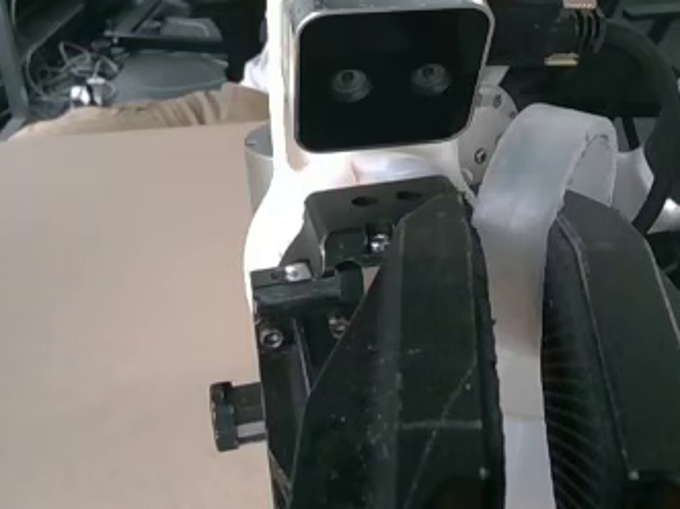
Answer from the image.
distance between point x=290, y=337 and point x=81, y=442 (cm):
26.2
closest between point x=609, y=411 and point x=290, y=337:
point x=609, y=411
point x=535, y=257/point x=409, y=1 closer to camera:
point x=535, y=257
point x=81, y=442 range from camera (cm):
39.1
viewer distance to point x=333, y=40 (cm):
15.4
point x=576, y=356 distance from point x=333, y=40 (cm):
10.1
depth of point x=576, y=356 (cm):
6.9
